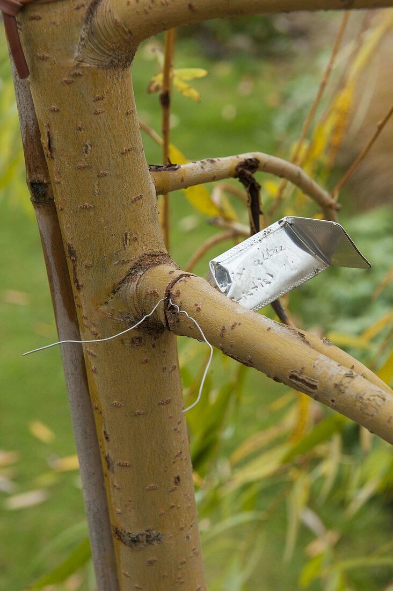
Length of the bark scar near (138,538)? Answer in cm. Digits only.

2.8

How far should the jaws open to grab the horizontal tree branch near (232,170)? Answer in cm. Digits only.

1.4

Depth-wise, the bark scar near (138,538) or the yellow leaf near (26,499): which comes first?

bark scar

Width of the bark scar near (138,538) please. Answer in cm. Digits only.

1.1

